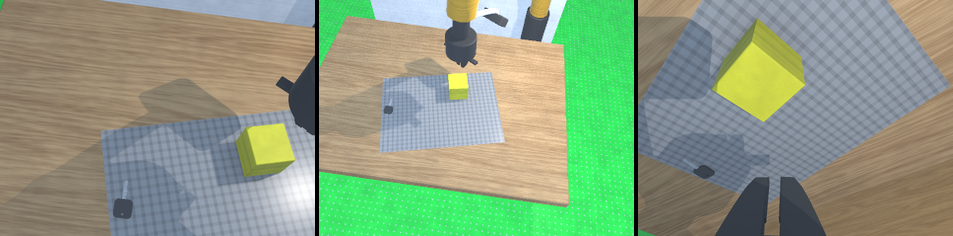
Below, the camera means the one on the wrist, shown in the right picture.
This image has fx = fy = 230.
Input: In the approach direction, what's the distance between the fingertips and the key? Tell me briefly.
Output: Still 5.7 inches.
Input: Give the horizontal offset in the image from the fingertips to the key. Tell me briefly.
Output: Best guess: 5.2 inches to the left.
